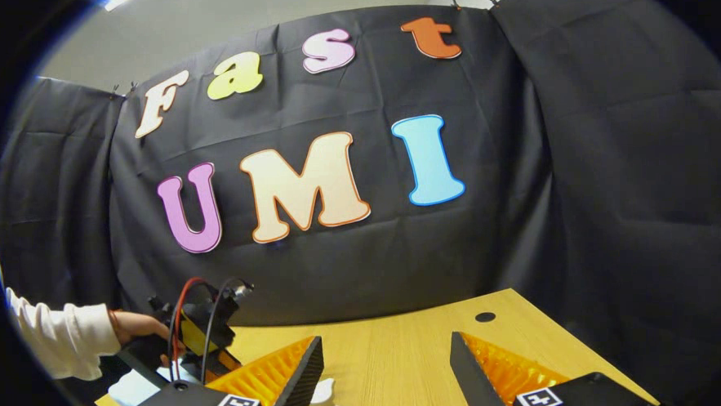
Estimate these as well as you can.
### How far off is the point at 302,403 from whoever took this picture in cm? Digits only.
8.4

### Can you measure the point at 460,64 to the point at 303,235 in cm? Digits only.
90.5

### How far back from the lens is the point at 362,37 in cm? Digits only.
84.8

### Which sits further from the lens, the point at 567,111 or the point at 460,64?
point at 460,64

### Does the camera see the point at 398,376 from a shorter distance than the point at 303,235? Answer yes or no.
Yes.

